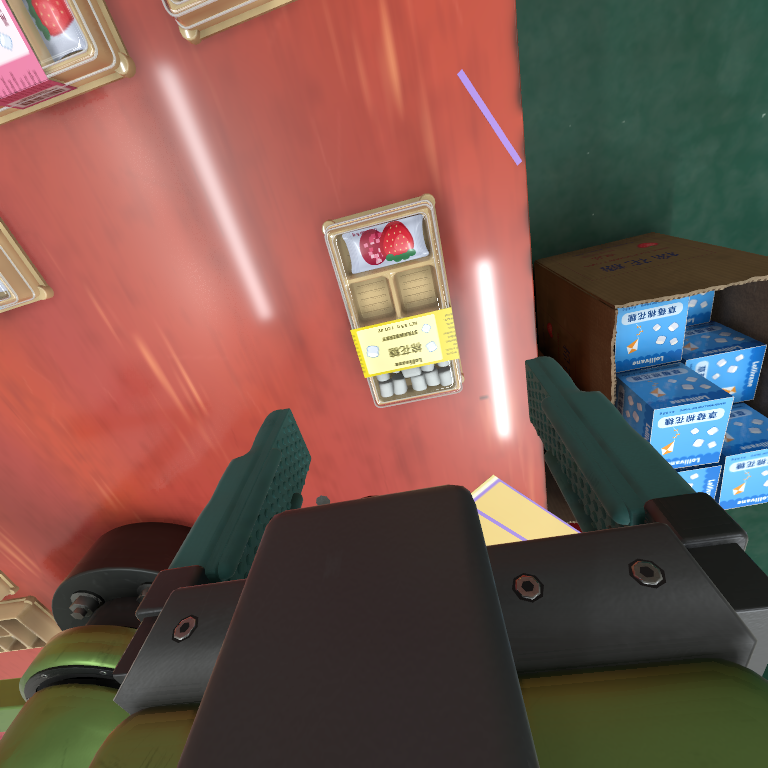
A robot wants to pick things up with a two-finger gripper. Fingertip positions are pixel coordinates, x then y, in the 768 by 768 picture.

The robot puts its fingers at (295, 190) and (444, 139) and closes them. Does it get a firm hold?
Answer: No

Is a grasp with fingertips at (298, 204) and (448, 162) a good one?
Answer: No

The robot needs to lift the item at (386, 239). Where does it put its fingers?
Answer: [[335, 323], [466, 293]]

